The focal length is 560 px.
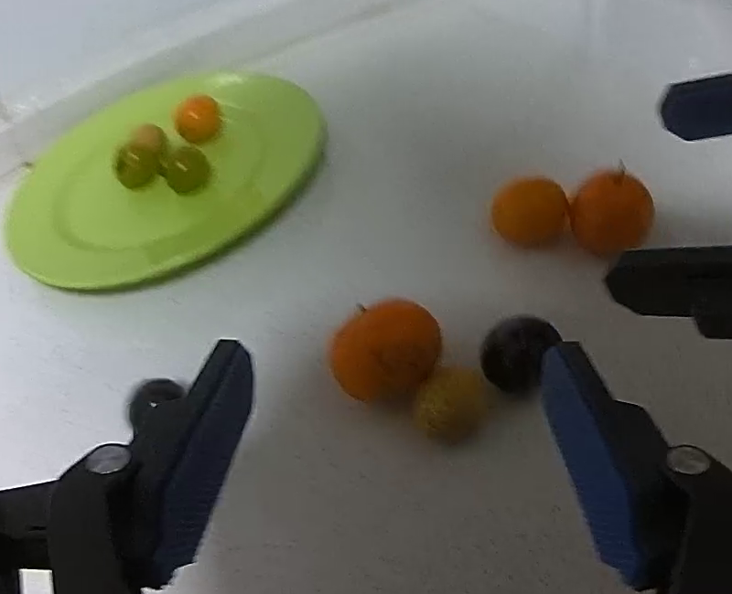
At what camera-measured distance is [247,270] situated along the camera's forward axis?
0.913 ft

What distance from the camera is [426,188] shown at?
301 mm

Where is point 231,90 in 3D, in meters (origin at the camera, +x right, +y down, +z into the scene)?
(-0.100, -0.148, 0.382)

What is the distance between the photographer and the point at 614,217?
22.7 cm

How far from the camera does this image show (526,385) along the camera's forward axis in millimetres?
198

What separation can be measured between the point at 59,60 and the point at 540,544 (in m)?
0.447

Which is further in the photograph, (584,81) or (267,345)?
(584,81)

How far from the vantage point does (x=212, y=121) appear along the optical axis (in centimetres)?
35.0

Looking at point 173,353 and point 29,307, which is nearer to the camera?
point 173,353

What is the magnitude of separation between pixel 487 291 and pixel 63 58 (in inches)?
14.47

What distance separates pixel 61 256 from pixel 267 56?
0.885ft

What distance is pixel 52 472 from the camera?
210 millimetres

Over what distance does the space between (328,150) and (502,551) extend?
0.253m

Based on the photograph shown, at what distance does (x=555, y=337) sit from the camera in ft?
0.658

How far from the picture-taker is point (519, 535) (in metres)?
0.173

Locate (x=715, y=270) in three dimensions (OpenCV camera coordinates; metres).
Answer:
(0.067, -0.003, 0.094)

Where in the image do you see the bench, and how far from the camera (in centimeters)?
(403, 591), 16.7 centimeters

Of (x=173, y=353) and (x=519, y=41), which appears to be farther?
(x=519, y=41)
